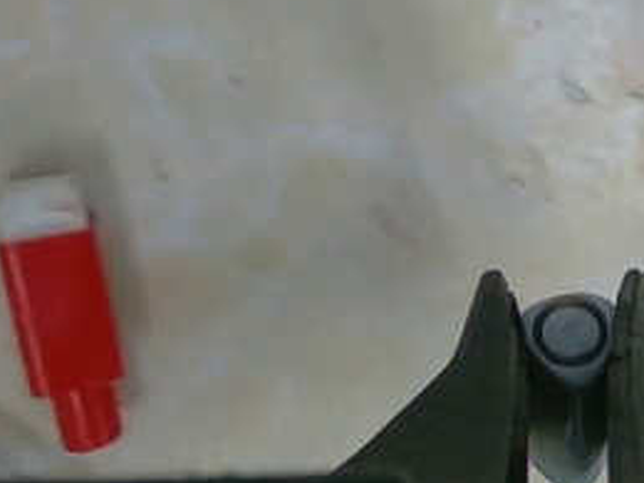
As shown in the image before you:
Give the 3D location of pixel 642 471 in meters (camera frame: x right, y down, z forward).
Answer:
(0.024, 0.018, 0.080)

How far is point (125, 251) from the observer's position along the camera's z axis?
176 millimetres

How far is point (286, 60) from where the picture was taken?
0.563 ft

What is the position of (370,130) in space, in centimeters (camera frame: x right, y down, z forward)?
(0.8, -1.8, 17.6)

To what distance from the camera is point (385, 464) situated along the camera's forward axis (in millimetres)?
87

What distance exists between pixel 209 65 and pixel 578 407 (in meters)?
0.081

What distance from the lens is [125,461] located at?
0.185 meters

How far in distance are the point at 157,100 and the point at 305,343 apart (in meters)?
0.046

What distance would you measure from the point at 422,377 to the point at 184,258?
4.5 cm

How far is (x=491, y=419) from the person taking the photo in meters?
0.094

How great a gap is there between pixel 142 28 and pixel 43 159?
0.024 m

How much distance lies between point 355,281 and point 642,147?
5.6cm

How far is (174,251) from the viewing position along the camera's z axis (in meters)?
0.177

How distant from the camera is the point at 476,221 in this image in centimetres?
18.3

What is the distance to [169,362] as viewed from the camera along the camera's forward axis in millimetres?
182

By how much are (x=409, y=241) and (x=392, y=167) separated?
0.043ft

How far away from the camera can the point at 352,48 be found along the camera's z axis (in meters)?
0.172

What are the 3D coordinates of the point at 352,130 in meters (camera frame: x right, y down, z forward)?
(0.005, -0.018, 0.176)
